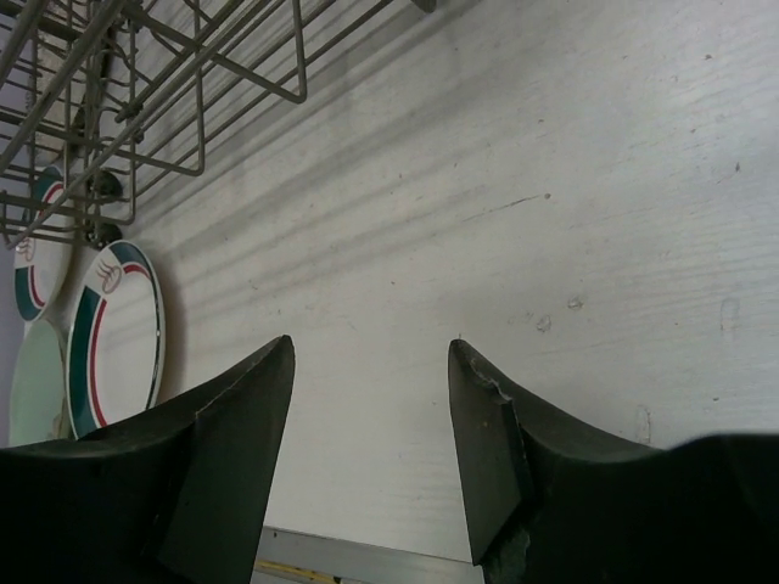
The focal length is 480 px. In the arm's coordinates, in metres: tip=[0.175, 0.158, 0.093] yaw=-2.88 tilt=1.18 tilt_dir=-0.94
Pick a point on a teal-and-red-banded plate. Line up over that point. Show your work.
Teal-and-red-banded plate: pixel (117, 331)
Spot straight below the gripper: (497, 358)
Error right in the image ≈ -0.393 m
Error up in the image ≈ 0.030 m
Image right, in the arm's axes = (cos(yaw), sin(yaw)) = (cos(-2.88), sin(-2.88)) = (-0.966, -0.259)
Image up, in the arm's axes = (-sin(yaw), cos(yaw)) = (0.259, -0.966)
Move = error right × image right + error up × image up = -0.393 × (-0.966, -0.259) + 0.030 × (0.259, -0.966) = (0.387, 0.073) m
Target = tip + move = (0.175, 0.158) + (0.387, 0.073) = (0.562, 0.231) m
Length of the move = √(0.387² + 0.073²) = 0.394 m
Lined up before the move (within 0.02 m)? 0.394 ≥ 0.02, so no
